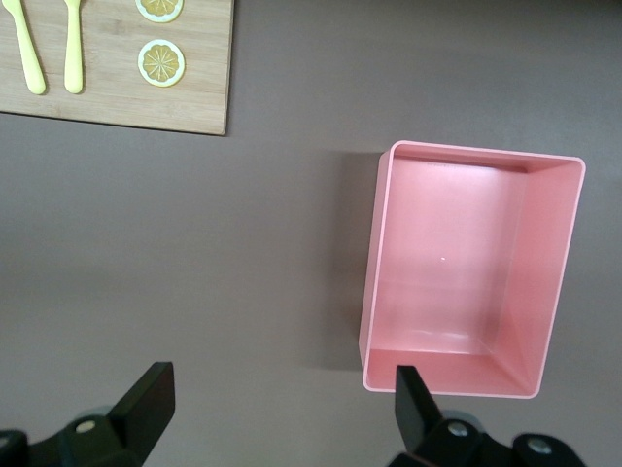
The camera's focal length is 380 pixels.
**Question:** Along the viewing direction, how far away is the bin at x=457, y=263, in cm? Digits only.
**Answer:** 57.1

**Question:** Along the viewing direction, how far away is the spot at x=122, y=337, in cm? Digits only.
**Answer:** 57.1

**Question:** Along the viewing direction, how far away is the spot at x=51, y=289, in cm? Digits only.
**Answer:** 55.3

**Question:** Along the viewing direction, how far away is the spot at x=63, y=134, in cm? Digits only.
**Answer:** 51.6

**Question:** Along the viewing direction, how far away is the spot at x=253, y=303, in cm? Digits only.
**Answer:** 57.0

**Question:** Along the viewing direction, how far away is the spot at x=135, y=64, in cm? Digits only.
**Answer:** 49.2

